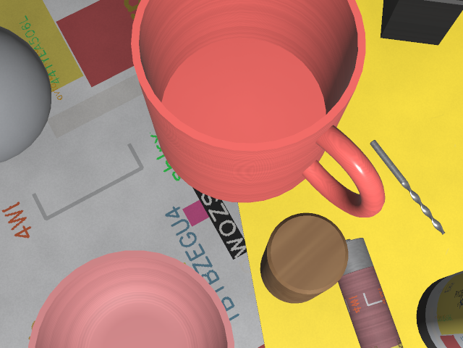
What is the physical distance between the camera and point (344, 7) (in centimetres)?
26.3

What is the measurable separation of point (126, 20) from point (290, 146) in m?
0.153

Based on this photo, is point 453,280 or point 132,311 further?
point 132,311

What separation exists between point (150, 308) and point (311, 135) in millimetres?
123

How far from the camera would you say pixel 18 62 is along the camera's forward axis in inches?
11.34

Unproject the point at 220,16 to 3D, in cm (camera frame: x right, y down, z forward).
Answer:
(-0.5, -7.7, 31.9)

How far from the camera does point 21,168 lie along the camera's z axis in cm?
33.2

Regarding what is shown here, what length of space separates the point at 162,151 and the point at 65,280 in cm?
8.0

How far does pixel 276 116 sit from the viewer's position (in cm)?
33.4

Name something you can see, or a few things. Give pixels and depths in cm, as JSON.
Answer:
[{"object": "battery", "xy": [367, 300], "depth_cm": 29.6}]

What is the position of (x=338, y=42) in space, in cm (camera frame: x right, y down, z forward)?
(4.7, -5.7, 28.5)

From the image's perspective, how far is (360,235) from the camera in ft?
1.058

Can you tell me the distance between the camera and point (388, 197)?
32.8cm

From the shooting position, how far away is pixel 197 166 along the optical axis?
28.1 cm

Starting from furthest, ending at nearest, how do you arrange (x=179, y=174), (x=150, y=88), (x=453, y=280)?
(x=179, y=174)
(x=453, y=280)
(x=150, y=88)

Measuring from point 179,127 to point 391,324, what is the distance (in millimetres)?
136

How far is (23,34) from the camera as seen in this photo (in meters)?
0.351
